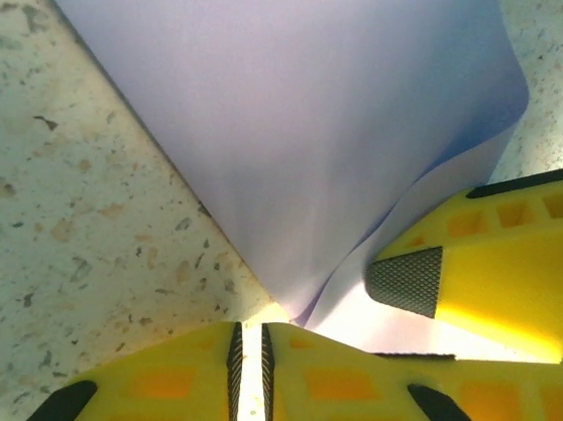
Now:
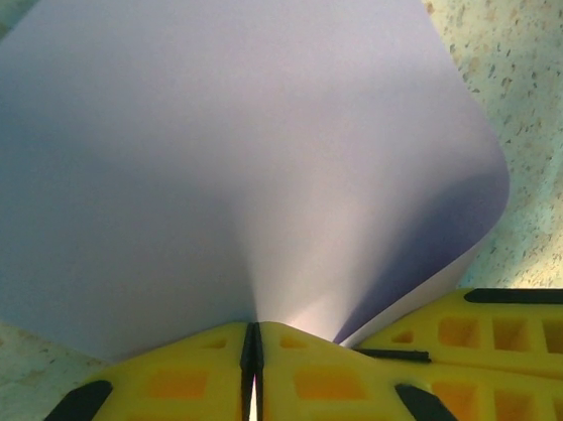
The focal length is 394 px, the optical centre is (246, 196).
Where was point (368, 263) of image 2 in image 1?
[411, 157]
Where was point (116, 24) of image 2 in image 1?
out of view
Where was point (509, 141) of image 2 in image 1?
[540, 57]
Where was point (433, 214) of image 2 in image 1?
[469, 119]
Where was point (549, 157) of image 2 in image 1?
out of view
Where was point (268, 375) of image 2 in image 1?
on the gripper
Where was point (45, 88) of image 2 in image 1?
out of view
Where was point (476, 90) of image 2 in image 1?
out of view
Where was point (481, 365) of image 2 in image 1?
[522, 246]
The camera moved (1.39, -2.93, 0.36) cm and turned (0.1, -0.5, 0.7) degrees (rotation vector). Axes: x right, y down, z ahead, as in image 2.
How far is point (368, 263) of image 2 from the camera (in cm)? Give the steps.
Same point in image 1: (411, 157)
Lens distortion: small
With the camera's turn undone = (411, 157) rotated by (-0.1, 0.5, -0.7) degrees = (415, 156)
Parallax in y = 156 - 263 = -107 px
Pixels from centre = 156 - 196 = -40 px
Depth = (focal length * move down - pixels from centre * move ahead) / parallax = (394 * (-2.93) - (-40) * 0.36) / (-107) = (-1154.42 - (-14.4)) / (-107) = -1140.02 / (-107) = 10.7 cm
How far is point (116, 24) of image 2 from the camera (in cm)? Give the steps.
Same point in image 1: out of view, so can't triangulate
Estimated depth ~ 5.7 cm
